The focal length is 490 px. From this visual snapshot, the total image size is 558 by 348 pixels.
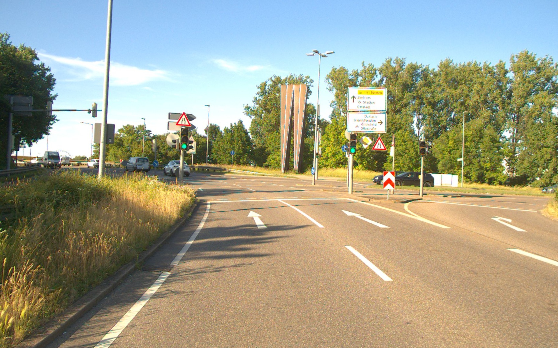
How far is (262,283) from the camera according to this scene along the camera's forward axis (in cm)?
671

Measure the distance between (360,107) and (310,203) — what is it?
9.58 meters

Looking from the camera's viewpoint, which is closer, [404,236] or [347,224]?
[404,236]

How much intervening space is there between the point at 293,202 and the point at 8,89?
3664 centimetres

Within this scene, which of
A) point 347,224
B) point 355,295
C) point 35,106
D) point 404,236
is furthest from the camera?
point 35,106

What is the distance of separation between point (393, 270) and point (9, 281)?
5.17 m

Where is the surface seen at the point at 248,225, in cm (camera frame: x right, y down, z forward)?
(-85, 134, 1361)

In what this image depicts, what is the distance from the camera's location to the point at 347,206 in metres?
19.2

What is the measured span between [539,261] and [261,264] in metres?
4.80

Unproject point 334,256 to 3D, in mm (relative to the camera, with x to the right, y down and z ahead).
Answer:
(988, 1387, 8737)

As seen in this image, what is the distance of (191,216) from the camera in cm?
1563

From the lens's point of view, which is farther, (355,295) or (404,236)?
(404,236)

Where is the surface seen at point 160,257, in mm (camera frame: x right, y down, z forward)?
(-2048, 1376, 8553)

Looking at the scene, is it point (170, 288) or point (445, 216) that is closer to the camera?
point (170, 288)

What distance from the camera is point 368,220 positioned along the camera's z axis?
48.0 feet

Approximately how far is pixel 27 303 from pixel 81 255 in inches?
75.5

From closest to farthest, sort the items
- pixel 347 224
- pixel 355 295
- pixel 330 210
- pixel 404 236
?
pixel 355 295
pixel 404 236
pixel 347 224
pixel 330 210

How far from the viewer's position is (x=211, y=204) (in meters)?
20.6

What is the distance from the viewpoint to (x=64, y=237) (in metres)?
7.55

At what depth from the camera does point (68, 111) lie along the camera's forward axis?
41.9 m

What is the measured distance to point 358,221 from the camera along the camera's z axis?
14247mm

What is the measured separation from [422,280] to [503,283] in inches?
43.8

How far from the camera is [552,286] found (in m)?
6.65
